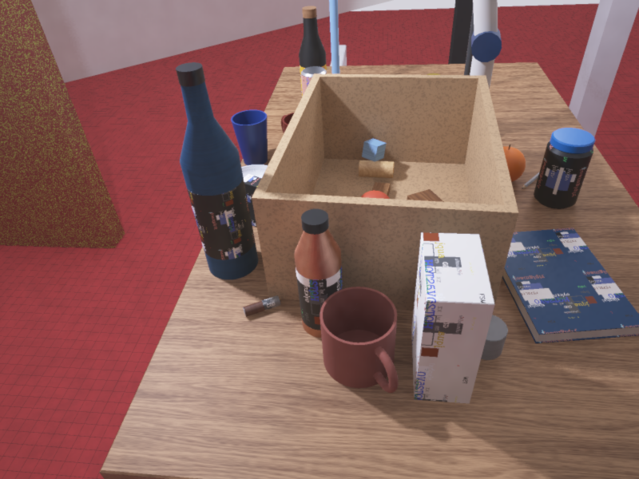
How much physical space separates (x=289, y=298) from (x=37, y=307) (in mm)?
1547

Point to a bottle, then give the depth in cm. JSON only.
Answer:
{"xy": [215, 183], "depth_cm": 59.9}

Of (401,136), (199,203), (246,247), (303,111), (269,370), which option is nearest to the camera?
(269,370)

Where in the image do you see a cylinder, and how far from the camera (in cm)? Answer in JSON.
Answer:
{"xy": [376, 168], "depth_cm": 87.3}

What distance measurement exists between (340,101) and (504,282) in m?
0.44

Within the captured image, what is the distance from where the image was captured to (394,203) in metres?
0.54

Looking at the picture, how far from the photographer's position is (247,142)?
916 millimetres

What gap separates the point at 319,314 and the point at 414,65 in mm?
991

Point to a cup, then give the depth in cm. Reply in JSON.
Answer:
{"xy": [252, 136], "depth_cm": 90.6}

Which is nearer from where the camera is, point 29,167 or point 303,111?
point 303,111

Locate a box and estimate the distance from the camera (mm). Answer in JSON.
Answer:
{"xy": [450, 316], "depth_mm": 443}

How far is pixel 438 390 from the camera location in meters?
0.52

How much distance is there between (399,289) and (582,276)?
25.4 centimetres

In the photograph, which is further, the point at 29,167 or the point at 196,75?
the point at 29,167

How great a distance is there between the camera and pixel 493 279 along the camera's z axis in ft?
1.90

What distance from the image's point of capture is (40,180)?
1859mm

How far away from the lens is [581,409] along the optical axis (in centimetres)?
51.5

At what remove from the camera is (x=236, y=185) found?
24.42 inches

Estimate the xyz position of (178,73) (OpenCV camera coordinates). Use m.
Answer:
(-0.159, -0.187, 0.537)

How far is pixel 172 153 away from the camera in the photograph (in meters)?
2.70

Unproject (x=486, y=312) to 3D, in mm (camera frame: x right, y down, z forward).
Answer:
(152, 67, 434)
